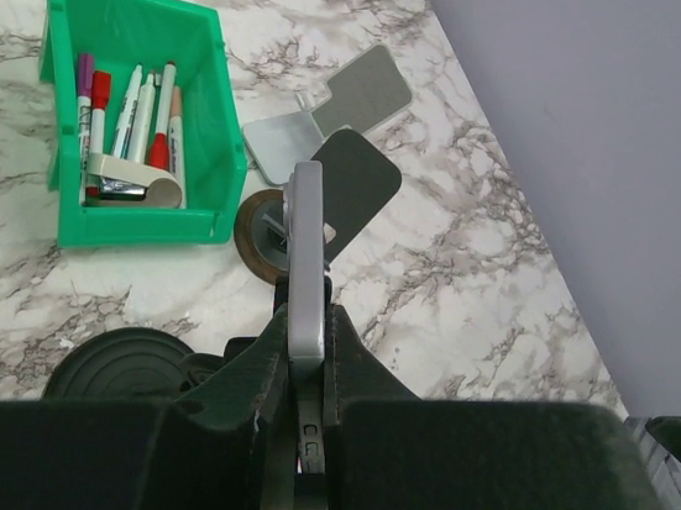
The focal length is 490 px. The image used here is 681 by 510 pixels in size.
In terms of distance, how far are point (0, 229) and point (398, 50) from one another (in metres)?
0.533

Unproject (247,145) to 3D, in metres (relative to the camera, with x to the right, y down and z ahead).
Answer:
(-0.087, -0.103, 0.454)

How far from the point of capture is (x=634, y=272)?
2.256ft

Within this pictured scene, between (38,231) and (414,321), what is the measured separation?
355 mm

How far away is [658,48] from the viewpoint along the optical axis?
59.8cm

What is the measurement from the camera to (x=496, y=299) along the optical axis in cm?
61.5

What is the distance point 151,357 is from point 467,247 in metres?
0.411

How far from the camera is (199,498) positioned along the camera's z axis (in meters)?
0.045

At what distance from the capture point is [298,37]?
55.1 centimetres

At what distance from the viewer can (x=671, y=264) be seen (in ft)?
2.144

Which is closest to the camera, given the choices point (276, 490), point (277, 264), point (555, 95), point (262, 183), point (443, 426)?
point (443, 426)

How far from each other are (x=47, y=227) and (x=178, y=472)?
35.5 cm

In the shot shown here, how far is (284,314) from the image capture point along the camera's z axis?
0.426ft

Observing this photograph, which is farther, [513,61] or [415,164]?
[513,61]

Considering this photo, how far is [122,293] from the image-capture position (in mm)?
352

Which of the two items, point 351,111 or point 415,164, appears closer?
point 351,111

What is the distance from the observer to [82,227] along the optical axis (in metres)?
0.310

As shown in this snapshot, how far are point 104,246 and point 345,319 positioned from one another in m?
0.286

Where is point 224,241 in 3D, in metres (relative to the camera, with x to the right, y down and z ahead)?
(-0.092, -0.011, 0.381)

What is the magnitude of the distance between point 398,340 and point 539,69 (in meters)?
0.472

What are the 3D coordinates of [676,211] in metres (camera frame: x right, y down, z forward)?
(0.441, -0.057, 0.632)

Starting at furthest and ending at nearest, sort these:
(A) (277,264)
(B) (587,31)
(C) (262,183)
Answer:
(B) (587,31) → (C) (262,183) → (A) (277,264)

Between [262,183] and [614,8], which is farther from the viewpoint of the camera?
[614,8]
